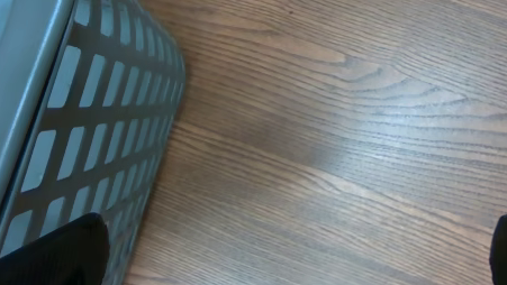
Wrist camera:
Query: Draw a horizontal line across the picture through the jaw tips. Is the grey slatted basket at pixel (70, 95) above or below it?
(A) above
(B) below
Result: A
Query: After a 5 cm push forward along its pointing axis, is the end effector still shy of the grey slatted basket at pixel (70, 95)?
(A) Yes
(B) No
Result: A
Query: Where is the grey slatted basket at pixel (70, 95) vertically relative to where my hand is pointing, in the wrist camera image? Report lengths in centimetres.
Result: Up 0.4 cm.
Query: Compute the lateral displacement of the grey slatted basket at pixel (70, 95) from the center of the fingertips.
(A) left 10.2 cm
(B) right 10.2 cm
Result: A
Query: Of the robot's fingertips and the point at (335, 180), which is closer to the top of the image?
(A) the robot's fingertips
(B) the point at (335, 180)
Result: B
